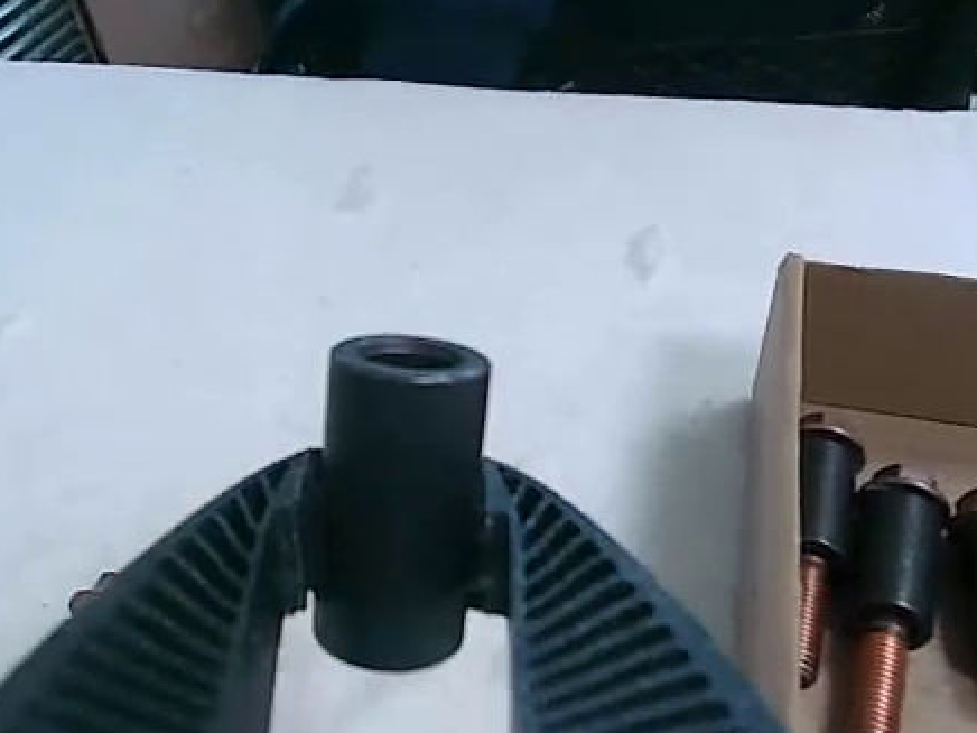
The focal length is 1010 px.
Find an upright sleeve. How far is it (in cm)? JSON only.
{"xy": [406, 402], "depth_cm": 11.8}
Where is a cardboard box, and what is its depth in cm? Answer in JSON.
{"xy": [940, 341], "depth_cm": 26.0}
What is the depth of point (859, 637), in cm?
22.0
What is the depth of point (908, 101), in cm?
67.7
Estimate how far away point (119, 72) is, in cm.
47.5
